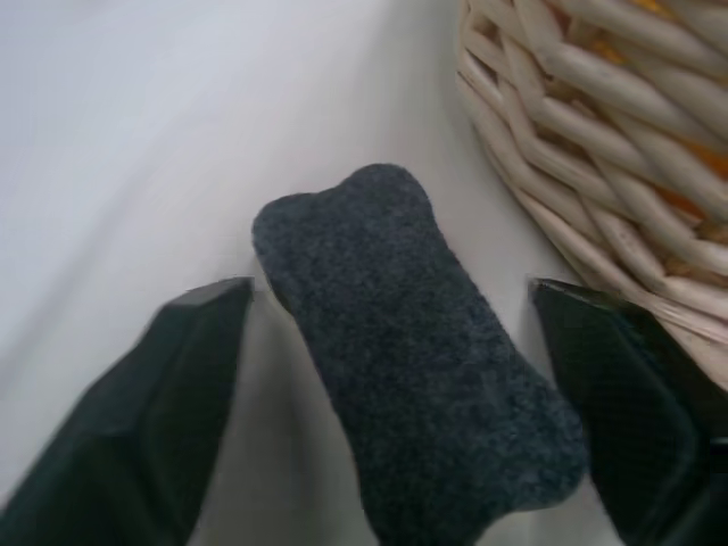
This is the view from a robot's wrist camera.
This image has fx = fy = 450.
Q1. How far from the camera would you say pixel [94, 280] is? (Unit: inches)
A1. 4.4

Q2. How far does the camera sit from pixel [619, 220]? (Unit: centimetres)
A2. 8.5

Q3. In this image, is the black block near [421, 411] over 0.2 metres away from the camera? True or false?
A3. false

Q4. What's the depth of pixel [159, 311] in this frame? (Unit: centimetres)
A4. 7.2

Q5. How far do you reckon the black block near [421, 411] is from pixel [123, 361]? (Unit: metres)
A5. 0.044

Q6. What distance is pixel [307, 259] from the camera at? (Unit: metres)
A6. 0.086

